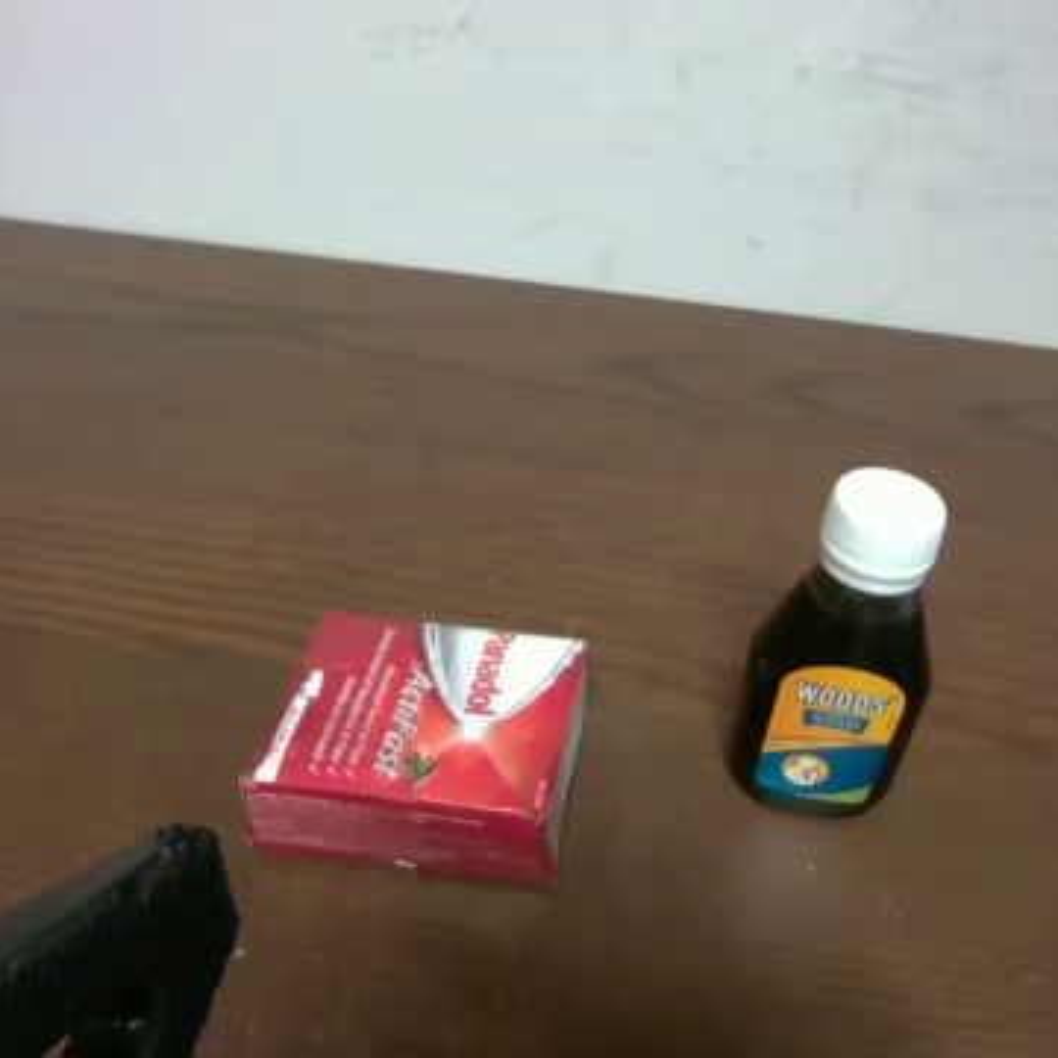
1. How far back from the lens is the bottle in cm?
26.2
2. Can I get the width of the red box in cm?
8.3
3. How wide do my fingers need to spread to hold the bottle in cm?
4.6
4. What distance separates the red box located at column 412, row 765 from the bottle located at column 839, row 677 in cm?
11.9
